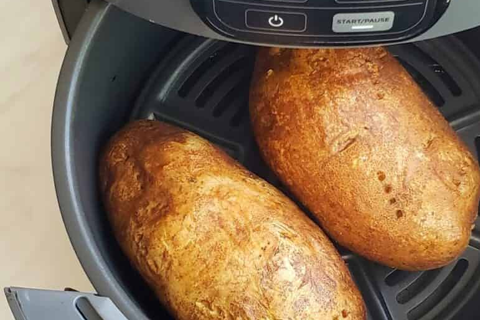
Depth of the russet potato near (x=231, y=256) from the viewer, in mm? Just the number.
405
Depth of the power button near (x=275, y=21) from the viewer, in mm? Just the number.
331
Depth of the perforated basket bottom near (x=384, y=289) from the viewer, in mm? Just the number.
472
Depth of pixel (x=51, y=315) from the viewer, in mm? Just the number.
345
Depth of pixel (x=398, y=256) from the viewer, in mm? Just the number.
450
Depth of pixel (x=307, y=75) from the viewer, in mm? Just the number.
434
